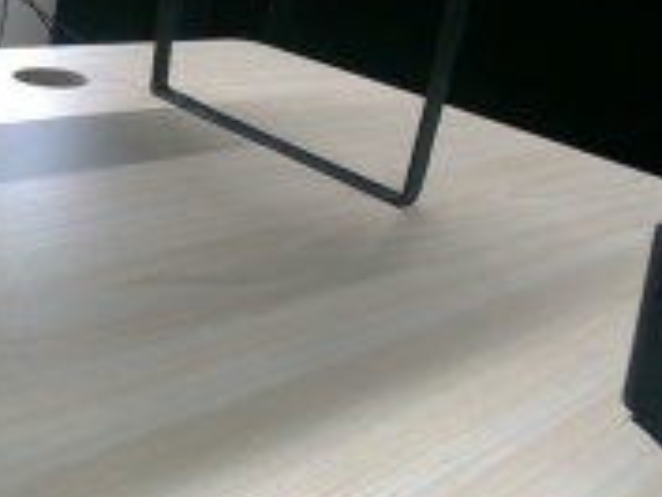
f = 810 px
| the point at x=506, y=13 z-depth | 49.5 in. |
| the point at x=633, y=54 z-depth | 45.5 in. |
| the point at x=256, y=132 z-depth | 20.7 in. |
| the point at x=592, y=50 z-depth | 46.6 in. |
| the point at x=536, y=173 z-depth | 22.2 in. |
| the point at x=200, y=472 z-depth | 9.0 in. |
